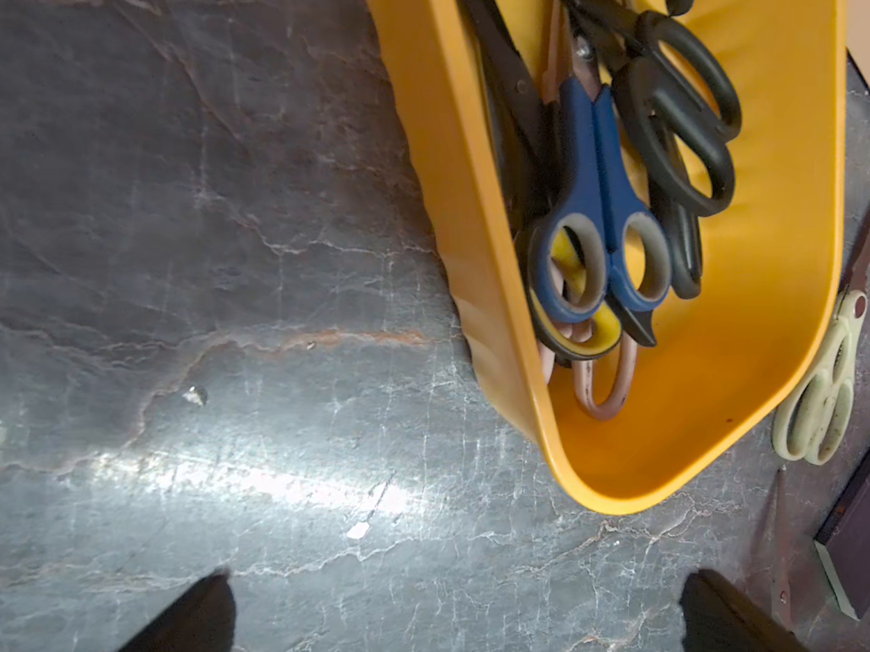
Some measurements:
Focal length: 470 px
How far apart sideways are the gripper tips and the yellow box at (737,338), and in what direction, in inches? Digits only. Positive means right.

+5.2

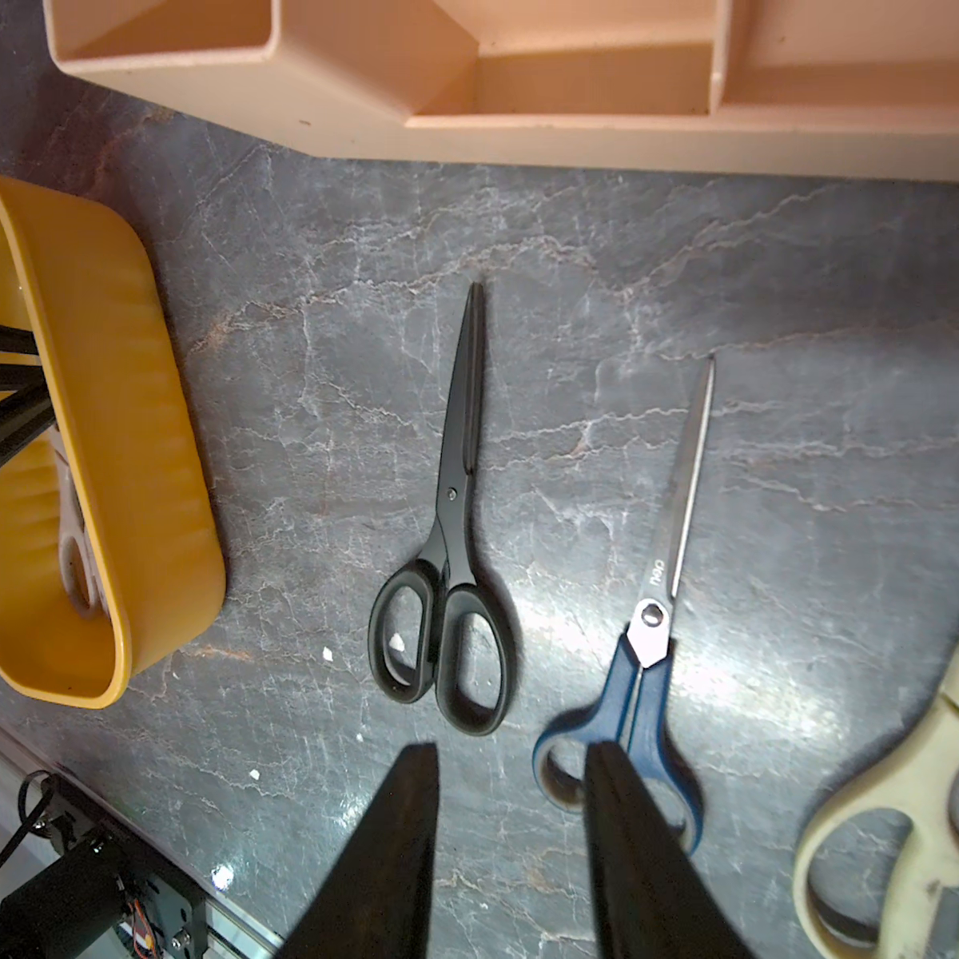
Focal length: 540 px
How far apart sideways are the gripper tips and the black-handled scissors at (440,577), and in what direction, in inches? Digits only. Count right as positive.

-1.1

